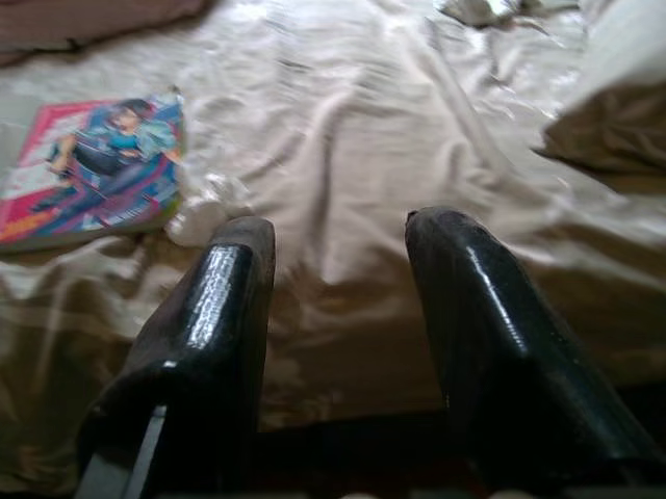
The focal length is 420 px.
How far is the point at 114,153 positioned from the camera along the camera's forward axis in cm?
33.2

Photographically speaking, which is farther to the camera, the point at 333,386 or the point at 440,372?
the point at 333,386

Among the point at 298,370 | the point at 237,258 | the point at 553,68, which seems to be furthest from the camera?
the point at 553,68

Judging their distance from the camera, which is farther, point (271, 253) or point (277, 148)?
point (277, 148)

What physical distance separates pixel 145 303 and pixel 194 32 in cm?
38.4

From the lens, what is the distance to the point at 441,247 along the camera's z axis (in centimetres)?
7.7

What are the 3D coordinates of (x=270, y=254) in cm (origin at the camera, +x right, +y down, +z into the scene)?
(-1.3, 0.2, 8.5)

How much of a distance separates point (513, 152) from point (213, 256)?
36.3 cm

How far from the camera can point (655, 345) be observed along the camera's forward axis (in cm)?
34.8

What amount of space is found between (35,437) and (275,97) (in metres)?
0.343

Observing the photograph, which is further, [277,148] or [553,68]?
[553,68]

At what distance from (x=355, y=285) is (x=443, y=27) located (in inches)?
17.09

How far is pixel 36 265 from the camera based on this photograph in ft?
0.881

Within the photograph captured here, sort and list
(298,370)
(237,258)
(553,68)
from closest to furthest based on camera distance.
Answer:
(237,258)
(298,370)
(553,68)

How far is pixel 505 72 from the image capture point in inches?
19.00

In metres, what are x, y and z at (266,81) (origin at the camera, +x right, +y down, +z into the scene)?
(-0.068, -0.171, 0.436)

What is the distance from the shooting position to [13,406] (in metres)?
0.268

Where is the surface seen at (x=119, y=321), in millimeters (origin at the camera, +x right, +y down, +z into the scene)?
(-135, 49, 263)

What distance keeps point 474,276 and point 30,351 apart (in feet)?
0.955

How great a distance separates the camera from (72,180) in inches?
12.19

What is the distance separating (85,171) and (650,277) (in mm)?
434

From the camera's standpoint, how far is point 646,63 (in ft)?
1.058

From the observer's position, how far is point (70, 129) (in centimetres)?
35.4
